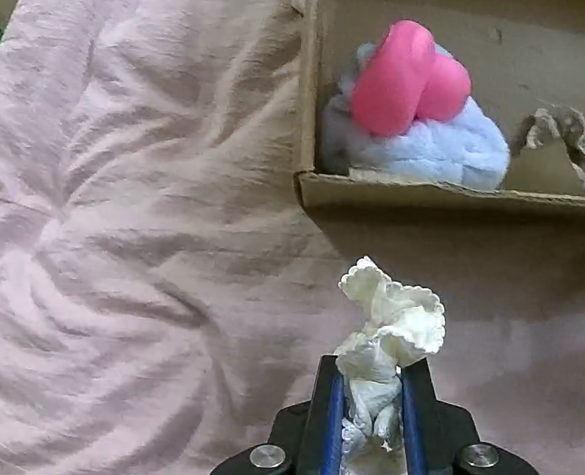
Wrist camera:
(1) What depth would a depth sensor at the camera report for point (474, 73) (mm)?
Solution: around 229mm
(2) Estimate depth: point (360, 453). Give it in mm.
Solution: around 103mm
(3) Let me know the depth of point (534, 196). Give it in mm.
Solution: around 131mm
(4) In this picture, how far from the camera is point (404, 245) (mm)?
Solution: around 206mm
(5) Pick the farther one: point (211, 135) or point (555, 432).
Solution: point (211, 135)
